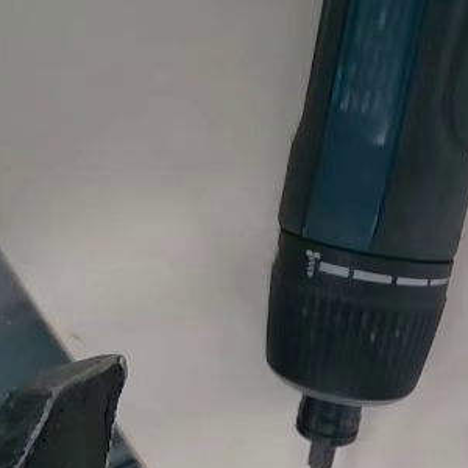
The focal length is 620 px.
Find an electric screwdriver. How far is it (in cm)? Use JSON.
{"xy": [376, 191], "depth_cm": 11.8}
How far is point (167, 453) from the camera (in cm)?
17.4
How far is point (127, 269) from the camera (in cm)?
16.1
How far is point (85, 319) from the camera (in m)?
0.166
